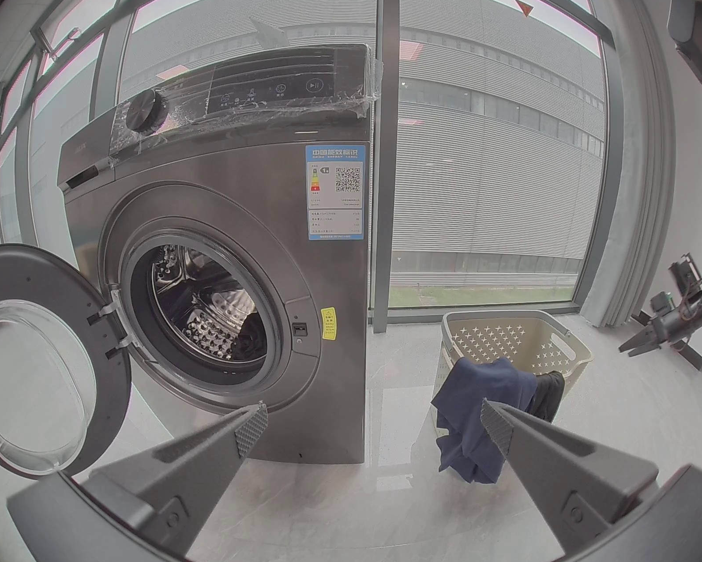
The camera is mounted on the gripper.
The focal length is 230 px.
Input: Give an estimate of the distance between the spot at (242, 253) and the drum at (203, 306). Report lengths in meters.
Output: 0.495 m
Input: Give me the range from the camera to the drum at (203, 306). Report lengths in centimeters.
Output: 65.4 cm
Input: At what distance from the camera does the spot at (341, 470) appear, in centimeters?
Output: 49.4 cm
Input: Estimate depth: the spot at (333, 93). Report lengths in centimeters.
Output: 20.0 cm
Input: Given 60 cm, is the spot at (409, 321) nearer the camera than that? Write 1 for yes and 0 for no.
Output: 0
